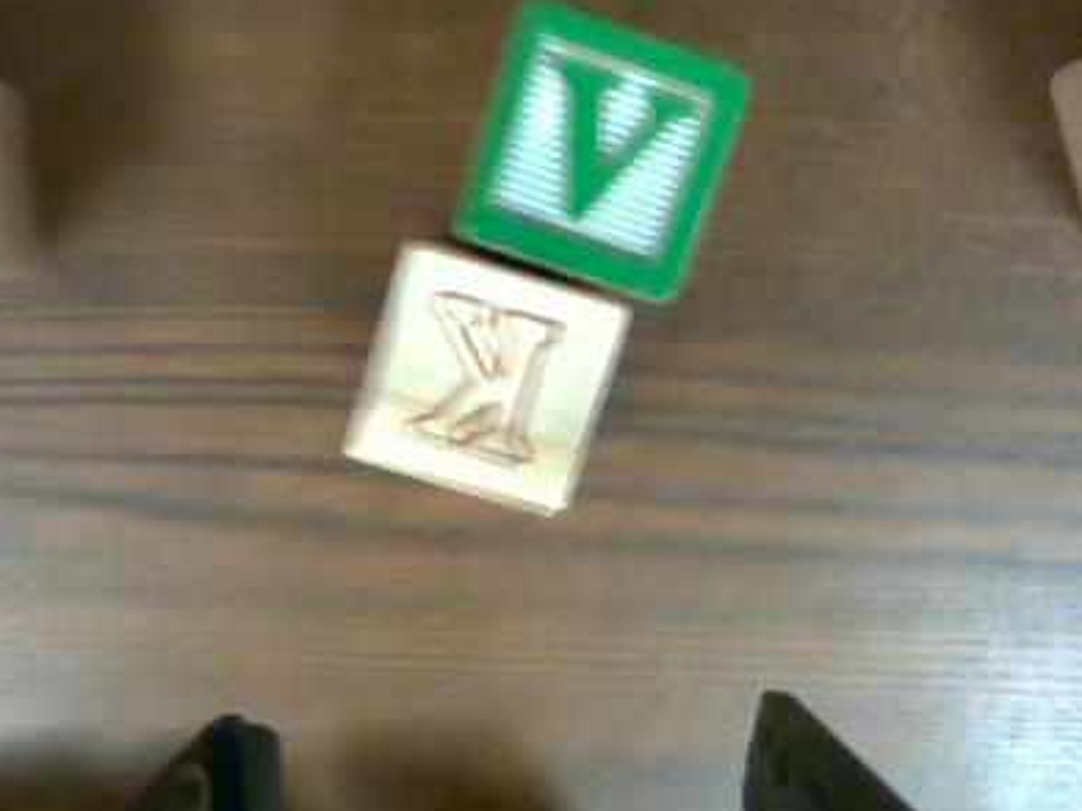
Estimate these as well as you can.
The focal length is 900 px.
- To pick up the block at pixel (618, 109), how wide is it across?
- 3.1 cm
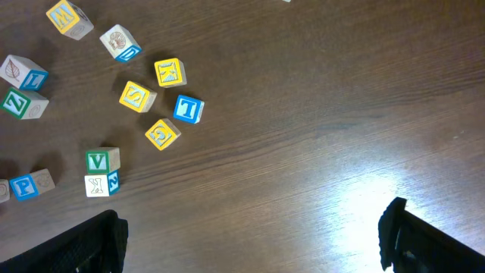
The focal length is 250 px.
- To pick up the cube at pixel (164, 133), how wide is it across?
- 3.5 cm
